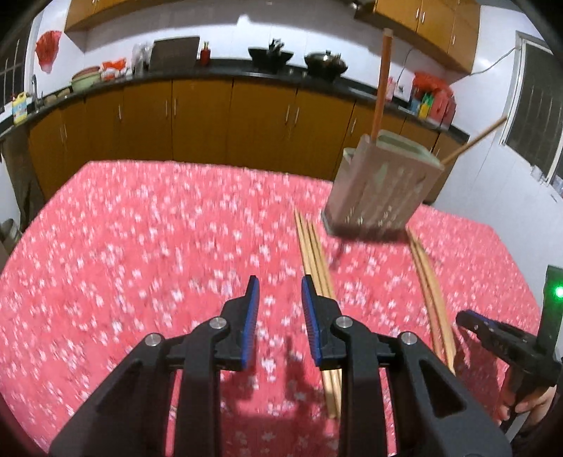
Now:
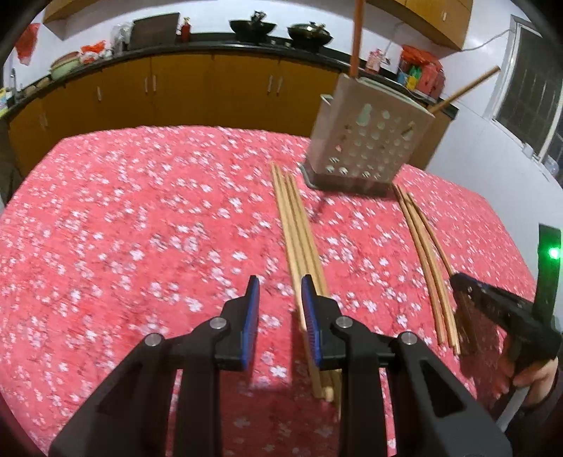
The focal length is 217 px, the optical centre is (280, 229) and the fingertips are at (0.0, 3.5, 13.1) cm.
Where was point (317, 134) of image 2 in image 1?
[338, 187]
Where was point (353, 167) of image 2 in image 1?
[369, 218]
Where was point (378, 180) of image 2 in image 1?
[390, 227]
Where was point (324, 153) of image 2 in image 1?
[344, 206]
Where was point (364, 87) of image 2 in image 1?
[382, 150]
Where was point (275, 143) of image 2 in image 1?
[298, 189]
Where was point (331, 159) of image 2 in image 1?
[349, 211]
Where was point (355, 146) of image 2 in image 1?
[372, 200]
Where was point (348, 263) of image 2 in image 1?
[361, 307]
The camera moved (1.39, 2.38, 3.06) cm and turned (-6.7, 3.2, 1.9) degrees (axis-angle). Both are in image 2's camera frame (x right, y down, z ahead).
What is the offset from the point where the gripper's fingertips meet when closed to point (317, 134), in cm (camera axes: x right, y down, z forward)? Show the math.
Match in image 1: (338, 187)
Lens distortion: too large to triangulate
Estimated depth ≈ 23.5 cm
Right of the camera ≈ 4.3 cm
Down from the camera ≈ -11.2 cm
Offset = (right, down, depth) - fingertips = (4.3, -11.2, 23.5) - (0.0, 3.5, 13.1) = (4.3, -14.7, 10.4) cm
Is that point where the fingertips would close? no
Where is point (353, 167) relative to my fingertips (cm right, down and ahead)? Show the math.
Match in image 1: (369, 218)
Lens distortion: too large to triangulate
Estimated depth ≈ 24.8 cm
Right of the camera ≈ 9.0 cm
Down from the camera ≈ -7.6 cm
Offset = (right, down, depth) - fingertips = (9.0, -7.6, 24.8) - (0.0, 3.5, 13.1) = (9.0, -11.1, 11.7) cm
Is that point where the fingertips would close? no
